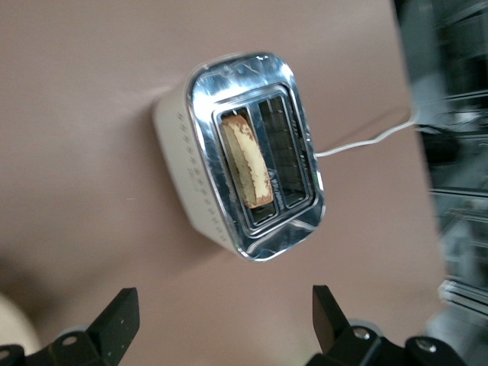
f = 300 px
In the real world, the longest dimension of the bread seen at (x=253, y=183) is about 11cm.
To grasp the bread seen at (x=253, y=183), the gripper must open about 3cm.
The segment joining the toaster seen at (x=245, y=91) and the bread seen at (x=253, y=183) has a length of 11cm.
